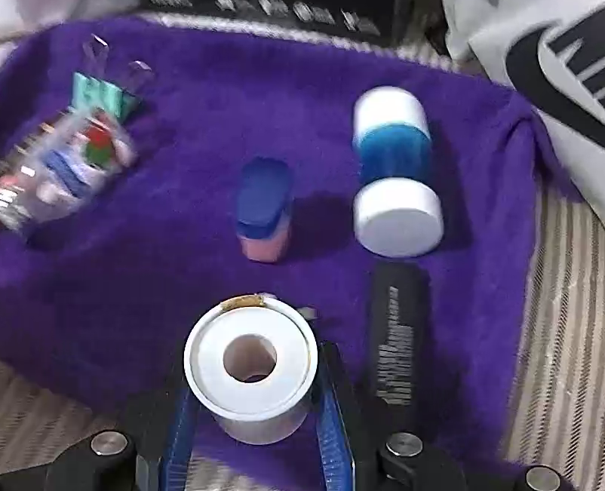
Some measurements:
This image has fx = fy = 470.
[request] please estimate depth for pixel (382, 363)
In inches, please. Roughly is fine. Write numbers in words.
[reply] seven inches
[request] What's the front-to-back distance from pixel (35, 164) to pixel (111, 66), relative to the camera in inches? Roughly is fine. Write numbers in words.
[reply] three inches
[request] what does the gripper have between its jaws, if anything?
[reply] it has a white roll with a hole in the middle, which looks like a roll of tape.
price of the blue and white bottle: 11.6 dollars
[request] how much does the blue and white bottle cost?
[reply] 11.6 dollars
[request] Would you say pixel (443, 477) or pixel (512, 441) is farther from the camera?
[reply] pixel (512, 441)
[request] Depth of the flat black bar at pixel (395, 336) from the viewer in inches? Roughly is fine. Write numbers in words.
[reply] seven inches
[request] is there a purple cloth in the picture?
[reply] yes, a purple cloth is spread out under the objects.
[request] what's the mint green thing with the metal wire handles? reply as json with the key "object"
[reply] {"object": "binder clip"}
